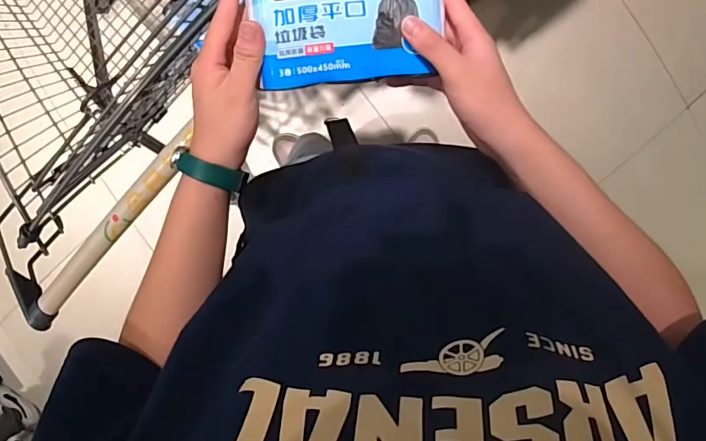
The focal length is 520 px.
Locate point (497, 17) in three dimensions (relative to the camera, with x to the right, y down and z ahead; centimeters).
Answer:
(38.6, -52.2, 124.0)

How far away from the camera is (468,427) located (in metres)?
0.221

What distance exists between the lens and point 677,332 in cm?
34.6

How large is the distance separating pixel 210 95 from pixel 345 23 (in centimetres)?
11.9

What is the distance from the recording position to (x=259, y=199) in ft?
1.796

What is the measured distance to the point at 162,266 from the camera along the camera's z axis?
0.394 m

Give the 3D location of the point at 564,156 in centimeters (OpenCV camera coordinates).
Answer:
(16.5, -4.8, 37.8)

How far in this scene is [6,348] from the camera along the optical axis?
1.530 m

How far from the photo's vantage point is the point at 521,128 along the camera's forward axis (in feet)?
1.240

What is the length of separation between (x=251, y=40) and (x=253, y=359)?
0.234 meters

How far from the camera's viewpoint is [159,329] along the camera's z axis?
38.0 cm

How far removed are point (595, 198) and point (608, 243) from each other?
38 millimetres

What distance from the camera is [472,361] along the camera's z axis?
25.8 cm

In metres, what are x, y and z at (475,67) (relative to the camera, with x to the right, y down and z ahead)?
(0.096, -0.117, 0.381)

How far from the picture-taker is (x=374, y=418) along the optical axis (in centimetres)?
22.8

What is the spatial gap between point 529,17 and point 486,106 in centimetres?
104.1
